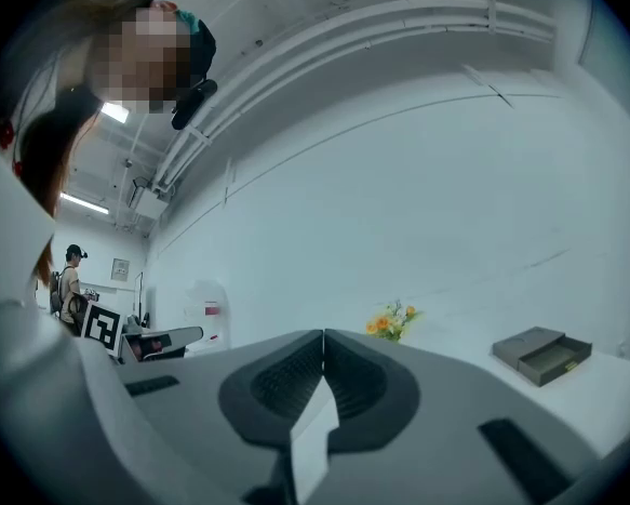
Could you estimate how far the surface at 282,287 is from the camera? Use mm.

Approx. 879mm.

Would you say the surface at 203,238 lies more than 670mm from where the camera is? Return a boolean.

True

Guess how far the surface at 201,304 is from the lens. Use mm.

Approx. 944mm.

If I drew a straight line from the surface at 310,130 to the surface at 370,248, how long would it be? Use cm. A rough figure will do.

Approx. 103cm.

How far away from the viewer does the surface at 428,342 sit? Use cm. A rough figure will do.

Approx. 50cm.

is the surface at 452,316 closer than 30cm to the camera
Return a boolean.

False

